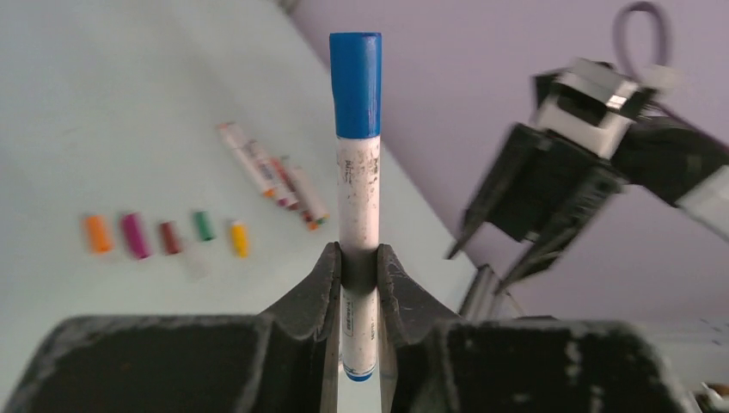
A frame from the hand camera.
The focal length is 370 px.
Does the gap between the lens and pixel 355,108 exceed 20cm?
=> nope
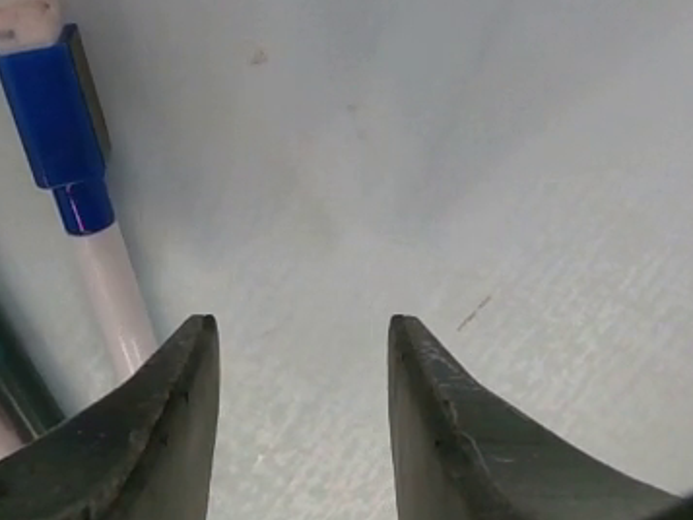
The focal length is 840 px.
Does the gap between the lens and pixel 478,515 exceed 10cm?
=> nope
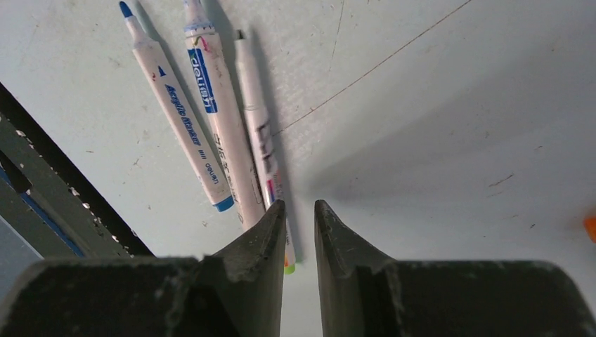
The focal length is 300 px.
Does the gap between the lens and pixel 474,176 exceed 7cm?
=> yep
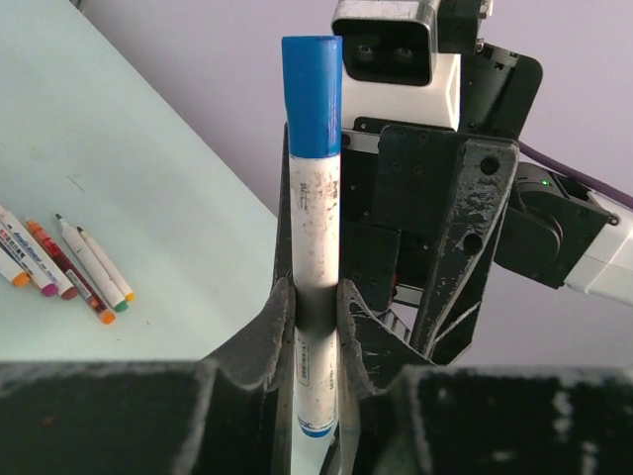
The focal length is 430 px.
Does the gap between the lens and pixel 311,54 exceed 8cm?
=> yep
